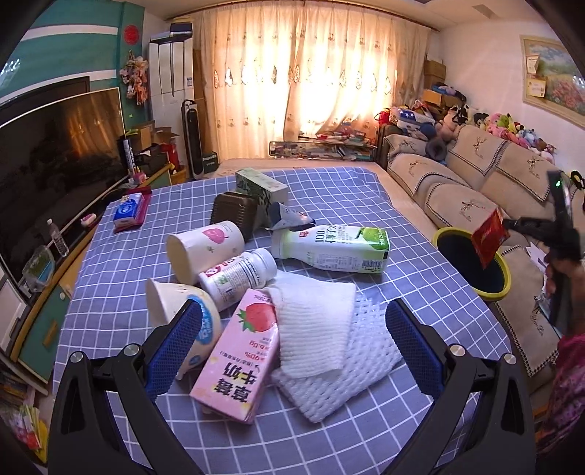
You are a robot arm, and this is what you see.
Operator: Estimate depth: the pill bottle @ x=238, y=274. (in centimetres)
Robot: The distance between the lens and the pill bottle @ x=238, y=274 is 23.1 centimetres.
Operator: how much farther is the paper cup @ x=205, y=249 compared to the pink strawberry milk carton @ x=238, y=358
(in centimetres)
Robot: The front-to-back separation from the pink strawberry milk carton @ x=238, y=358 back to the paper cup @ x=205, y=249 is 7.5 centimetres.
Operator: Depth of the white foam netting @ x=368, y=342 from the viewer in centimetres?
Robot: The estimated depth of the white foam netting @ x=368, y=342 from the camera is 18.8 centimetres.
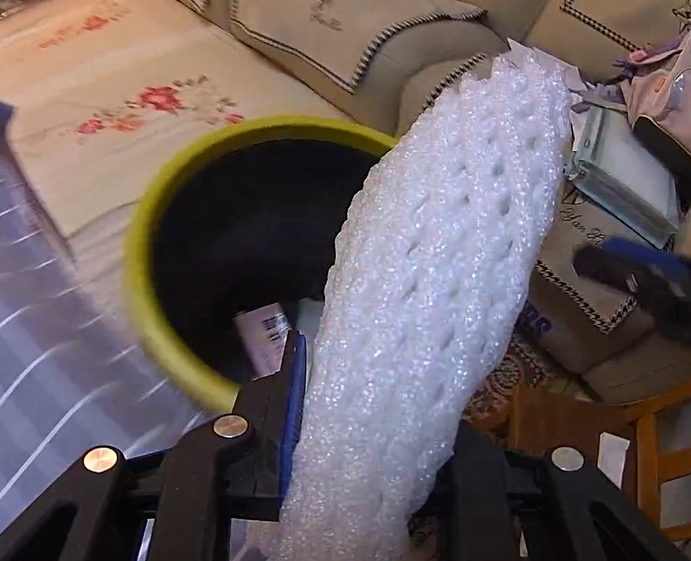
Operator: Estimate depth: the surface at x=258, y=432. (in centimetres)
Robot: The distance between the lens and the surface at x=258, y=432 is 8.0 centimetres.
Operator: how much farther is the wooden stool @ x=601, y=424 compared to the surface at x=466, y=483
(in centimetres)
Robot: The front-to-back separation from the surface at x=466, y=483 back to the wooden stool @ x=601, y=424 is 63.2 centimetres.
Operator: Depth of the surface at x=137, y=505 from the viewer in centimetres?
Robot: The estimated depth of the surface at x=137, y=505 from the camera is 6.3 centimetres.
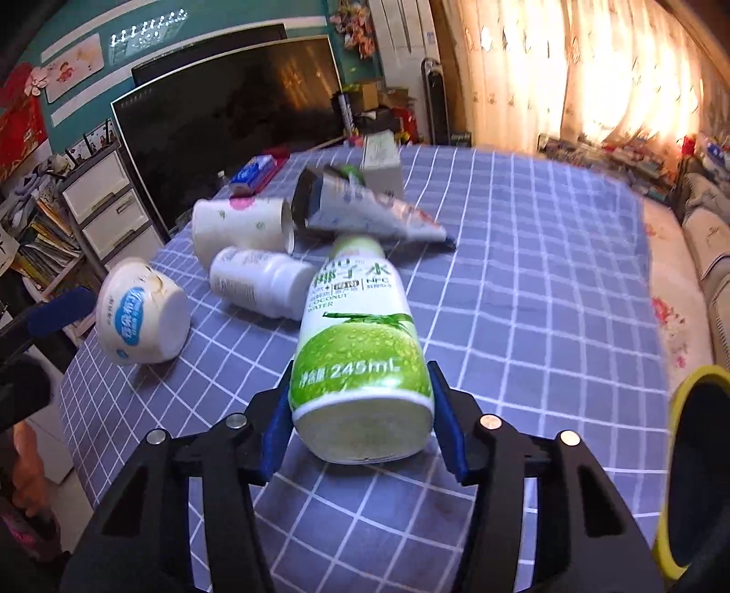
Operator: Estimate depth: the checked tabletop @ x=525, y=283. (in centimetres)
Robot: The distance between the lens and the checked tabletop @ x=525, y=283 is 18.3 centimetres.
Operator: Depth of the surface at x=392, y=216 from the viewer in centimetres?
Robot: The estimated depth of the surface at x=392, y=216 from the camera is 18.8 centimetres.
